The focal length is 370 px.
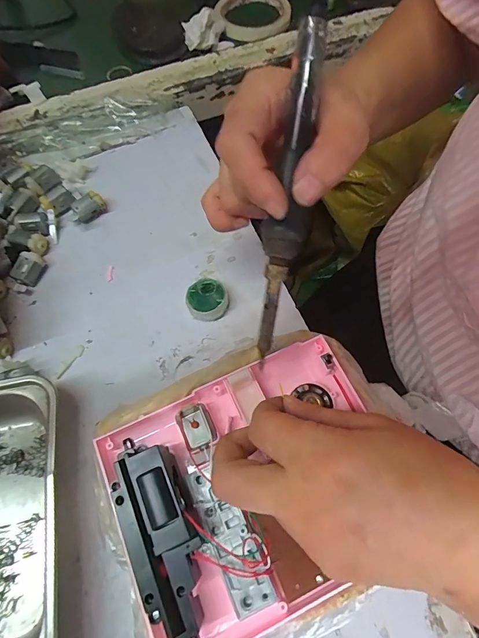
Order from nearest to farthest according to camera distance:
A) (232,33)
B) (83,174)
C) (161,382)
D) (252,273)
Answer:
(161,382), (252,273), (83,174), (232,33)

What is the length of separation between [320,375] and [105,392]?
0.162 m

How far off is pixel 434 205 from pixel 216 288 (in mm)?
167

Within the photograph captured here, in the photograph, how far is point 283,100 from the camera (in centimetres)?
18.6

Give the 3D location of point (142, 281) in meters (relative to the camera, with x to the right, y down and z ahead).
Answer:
(-0.084, -0.032, 0.320)

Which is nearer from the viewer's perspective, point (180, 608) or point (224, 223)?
point (180, 608)

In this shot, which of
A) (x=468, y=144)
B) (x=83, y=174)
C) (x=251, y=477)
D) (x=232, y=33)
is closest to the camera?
(x=251, y=477)

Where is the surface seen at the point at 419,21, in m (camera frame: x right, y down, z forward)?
(0.142, -0.234, 0.289)

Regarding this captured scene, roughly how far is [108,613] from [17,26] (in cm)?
61.9

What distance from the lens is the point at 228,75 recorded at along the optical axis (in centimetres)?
41.2

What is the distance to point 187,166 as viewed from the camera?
369 mm

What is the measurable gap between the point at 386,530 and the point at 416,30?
1.150 feet

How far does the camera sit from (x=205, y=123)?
44.5cm

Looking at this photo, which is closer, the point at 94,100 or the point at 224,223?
the point at 224,223

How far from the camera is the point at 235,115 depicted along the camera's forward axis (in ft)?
0.587

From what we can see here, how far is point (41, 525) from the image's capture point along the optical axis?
24.4cm

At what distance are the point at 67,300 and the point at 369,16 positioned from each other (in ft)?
1.576

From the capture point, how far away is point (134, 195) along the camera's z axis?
1.183 feet

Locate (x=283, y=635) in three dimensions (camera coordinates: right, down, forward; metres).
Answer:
(0.023, 0.164, 0.190)

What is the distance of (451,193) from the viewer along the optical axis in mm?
233

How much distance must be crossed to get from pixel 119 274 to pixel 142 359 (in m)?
0.083

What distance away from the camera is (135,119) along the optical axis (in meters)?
0.383

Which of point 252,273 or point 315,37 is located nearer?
point 315,37
